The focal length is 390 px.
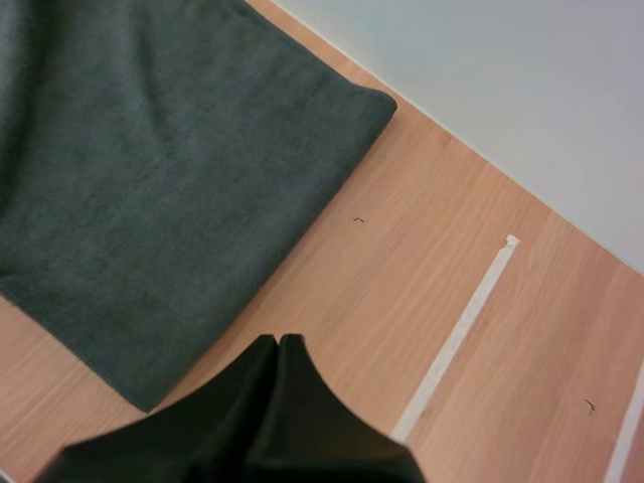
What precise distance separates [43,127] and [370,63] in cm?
30.9

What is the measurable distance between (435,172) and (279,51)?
20.0cm

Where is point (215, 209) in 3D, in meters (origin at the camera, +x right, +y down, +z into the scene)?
(-0.092, -0.029, 0.326)

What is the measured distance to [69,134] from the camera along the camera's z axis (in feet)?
1.058

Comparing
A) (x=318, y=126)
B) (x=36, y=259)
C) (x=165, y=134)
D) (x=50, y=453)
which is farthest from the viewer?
(x=318, y=126)

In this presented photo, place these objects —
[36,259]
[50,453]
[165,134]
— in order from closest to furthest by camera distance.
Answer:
[50,453], [36,259], [165,134]

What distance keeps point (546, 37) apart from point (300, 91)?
0.212 meters

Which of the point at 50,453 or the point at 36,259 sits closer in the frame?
the point at 50,453

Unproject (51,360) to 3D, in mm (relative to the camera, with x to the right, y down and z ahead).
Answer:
(-192, 81, 270)

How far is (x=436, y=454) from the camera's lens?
0.295 metres

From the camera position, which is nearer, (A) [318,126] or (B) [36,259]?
(B) [36,259]

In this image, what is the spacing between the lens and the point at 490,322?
0.341 meters

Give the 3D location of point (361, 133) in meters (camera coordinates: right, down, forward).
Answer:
(0.034, -0.108, 0.377)

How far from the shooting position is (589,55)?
0.279m

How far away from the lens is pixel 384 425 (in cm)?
29.5

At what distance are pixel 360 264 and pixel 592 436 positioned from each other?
24.0cm

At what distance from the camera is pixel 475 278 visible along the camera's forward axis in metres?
0.353

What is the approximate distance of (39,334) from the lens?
0.273 m

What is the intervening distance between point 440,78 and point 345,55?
109 mm

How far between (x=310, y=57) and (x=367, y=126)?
9.8 centimetres

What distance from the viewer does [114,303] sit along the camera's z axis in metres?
0.286

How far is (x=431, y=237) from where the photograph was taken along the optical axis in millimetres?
359
